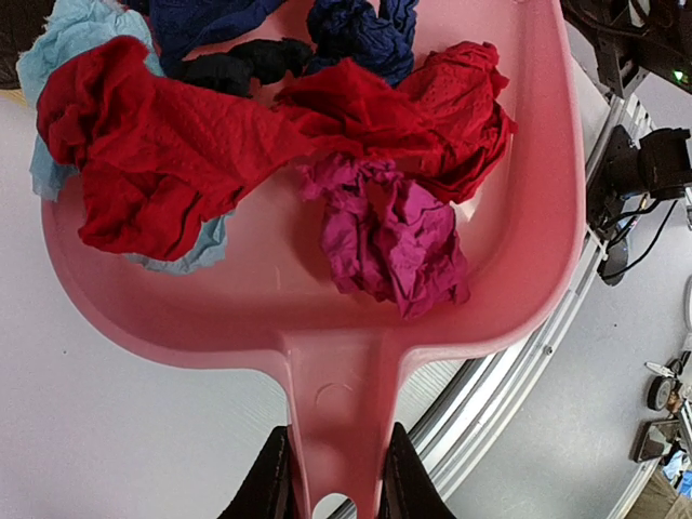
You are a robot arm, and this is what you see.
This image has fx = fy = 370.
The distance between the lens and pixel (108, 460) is 29.4 centimeters.
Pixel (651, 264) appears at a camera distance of 45.4 centimeters.
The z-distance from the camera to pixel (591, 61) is 45.8 centimeters.
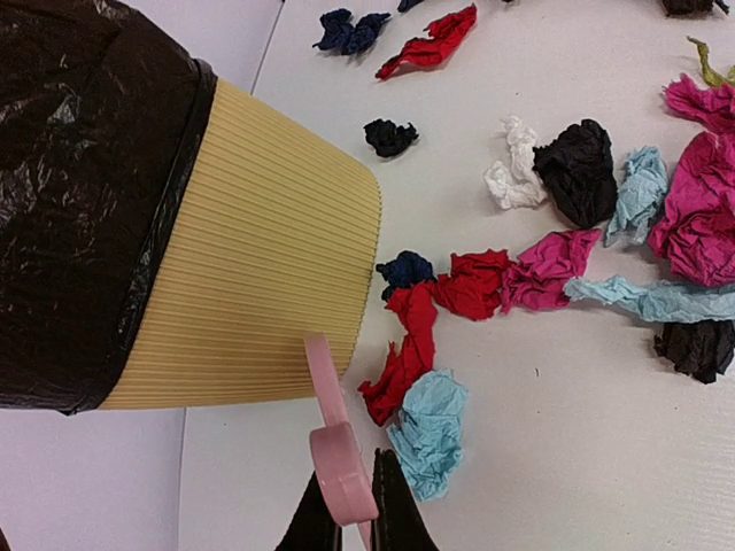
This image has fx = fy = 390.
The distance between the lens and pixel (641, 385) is 14.2 centimeters.
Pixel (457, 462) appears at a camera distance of 19.4 centimeters.
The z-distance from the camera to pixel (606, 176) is 16.4 centimeters.
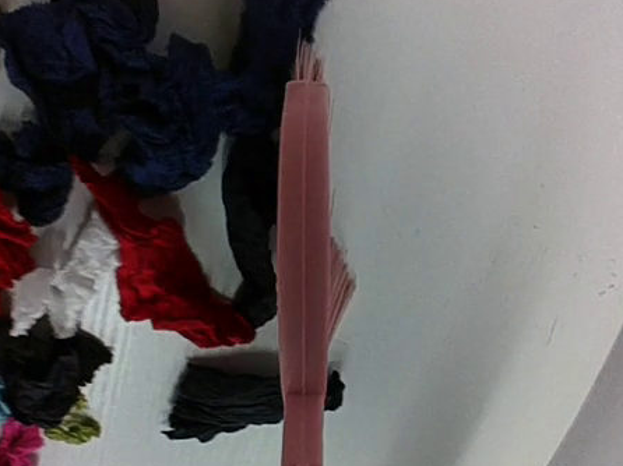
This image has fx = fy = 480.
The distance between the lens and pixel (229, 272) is 19.9 centimeters.
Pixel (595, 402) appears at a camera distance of 35.7 centimeters.
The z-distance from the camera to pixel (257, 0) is 16.2 centimeters.
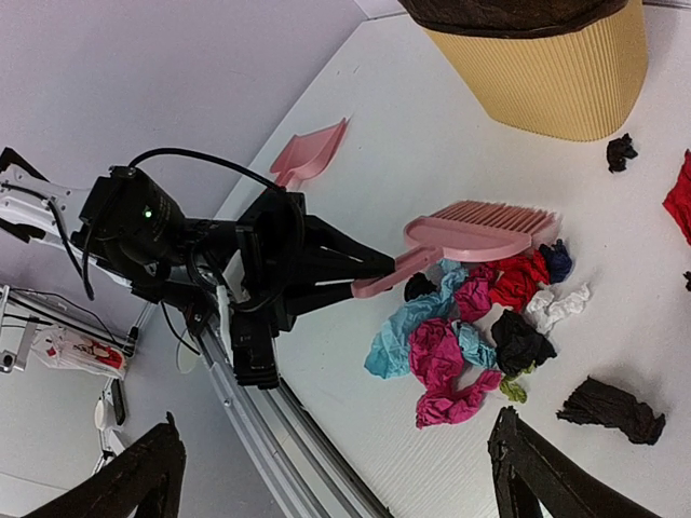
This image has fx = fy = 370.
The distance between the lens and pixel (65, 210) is 30.2 centimeters.
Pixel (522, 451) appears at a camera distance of 7.6 centimeters.
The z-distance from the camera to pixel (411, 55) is 60.0 centimeters.
